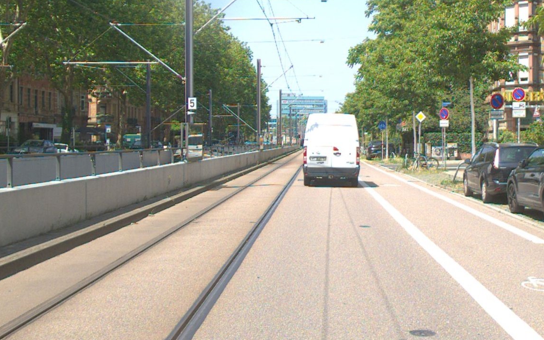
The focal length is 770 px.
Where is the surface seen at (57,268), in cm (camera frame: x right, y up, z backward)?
(-267, -117, -994)

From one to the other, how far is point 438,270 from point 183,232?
18.1 ft

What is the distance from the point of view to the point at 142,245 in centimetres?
1201

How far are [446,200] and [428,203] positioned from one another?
1.02m

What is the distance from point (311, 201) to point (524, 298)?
42.2 feet

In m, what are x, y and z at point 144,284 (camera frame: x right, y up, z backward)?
(-1.37, -1.19, -8.58)

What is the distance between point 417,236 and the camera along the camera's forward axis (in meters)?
13.0

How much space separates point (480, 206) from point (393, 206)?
7.20ft

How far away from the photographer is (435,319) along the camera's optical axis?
22.6ft

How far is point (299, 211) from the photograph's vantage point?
57.6ft

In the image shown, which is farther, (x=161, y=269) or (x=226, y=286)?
(x=161, y=269)

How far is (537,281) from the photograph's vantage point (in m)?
8.80

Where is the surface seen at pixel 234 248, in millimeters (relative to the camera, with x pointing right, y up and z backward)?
(-543, -1091, -11361)

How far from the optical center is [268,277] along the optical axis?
9065mm

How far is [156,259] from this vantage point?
33.9 feet

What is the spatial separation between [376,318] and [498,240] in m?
6.46

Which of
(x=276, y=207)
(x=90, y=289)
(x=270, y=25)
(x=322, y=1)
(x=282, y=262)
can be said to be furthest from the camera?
(x=322, y=1)

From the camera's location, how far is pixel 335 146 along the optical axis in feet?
86.9

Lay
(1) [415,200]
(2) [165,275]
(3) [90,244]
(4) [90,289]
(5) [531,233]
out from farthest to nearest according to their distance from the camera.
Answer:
(1) [415,200]
(5) [531,233]
(3) [90,244]
(2) [165,275]
(4) [90,289]

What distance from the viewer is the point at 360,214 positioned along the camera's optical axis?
666 inches

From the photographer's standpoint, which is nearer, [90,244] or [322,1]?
[90,244]

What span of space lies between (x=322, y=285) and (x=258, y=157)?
4406 cm

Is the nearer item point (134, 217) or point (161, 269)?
point (161, 269)
